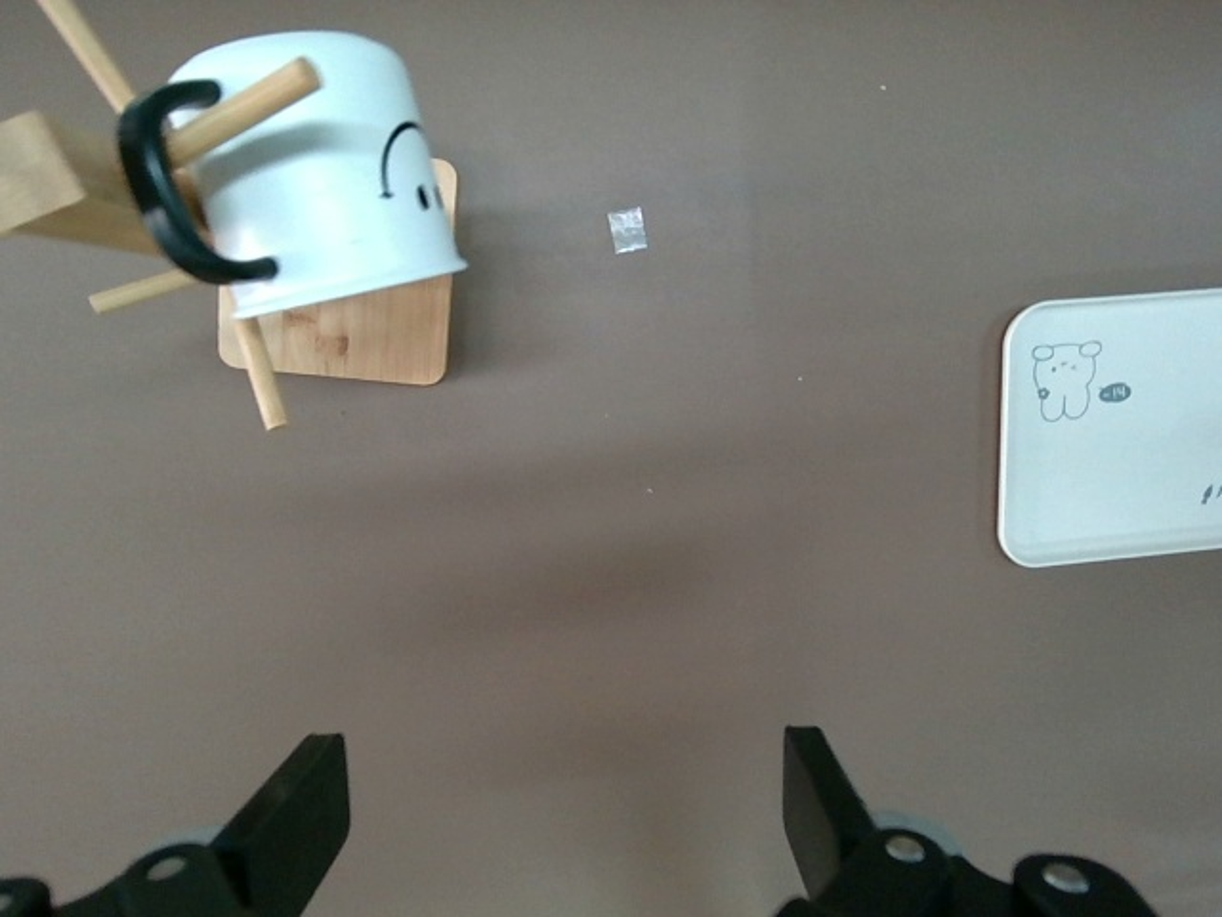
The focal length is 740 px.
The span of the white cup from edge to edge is 9.9 cm.
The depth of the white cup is 24.9 cm.
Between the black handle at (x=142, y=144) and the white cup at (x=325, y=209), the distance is 5.4 cm.
